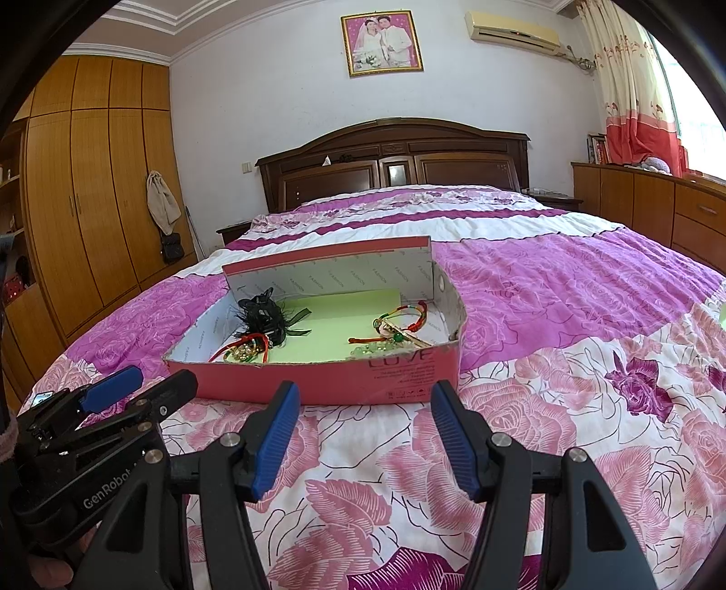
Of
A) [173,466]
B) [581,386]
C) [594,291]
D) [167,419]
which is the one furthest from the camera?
[594,291]

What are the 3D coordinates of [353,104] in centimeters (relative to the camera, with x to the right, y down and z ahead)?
(-7.3, -151.6, 157.5)

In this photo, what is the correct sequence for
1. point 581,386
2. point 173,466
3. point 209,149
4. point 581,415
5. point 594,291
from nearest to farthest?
point 173,466
point 581,415
point 581,386
point 594,291
point 209,149

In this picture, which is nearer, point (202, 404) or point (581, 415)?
point (581, 415)

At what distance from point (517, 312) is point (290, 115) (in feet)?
7.058

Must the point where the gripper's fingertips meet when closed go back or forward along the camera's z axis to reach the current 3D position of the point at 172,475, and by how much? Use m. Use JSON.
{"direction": "back", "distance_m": 0.071}

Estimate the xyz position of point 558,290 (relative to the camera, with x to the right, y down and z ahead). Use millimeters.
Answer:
(260, -34, 304)

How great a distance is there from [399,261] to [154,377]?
1.075 feet

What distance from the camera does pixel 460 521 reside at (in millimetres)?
111

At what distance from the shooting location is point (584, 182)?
4.711 feet

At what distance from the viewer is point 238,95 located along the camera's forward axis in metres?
1.541

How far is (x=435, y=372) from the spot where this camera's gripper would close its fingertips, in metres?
0.074

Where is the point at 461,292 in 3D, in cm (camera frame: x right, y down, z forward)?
(12.2, -2.9, 33.4)

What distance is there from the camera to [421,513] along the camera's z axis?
0.121m

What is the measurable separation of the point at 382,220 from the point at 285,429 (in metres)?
0.878

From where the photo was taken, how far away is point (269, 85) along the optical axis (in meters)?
1.510

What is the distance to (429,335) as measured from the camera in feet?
0.884

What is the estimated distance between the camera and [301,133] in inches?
67.25

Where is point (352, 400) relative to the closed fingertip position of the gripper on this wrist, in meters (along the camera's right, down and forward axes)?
(-0.009, 0.027, 0.073)

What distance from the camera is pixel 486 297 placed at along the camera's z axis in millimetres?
305

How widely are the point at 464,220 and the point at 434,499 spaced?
0.808 metres

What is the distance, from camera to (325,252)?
1.022 ft

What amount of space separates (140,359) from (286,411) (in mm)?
359

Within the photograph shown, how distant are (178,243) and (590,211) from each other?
10.699 feet

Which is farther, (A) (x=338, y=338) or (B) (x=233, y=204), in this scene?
(B) (x=233, y=204)

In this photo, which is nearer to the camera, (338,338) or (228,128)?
(338,338)

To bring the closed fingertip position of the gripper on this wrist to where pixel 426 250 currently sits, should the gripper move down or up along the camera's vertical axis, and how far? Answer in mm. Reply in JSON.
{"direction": "up", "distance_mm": 107}
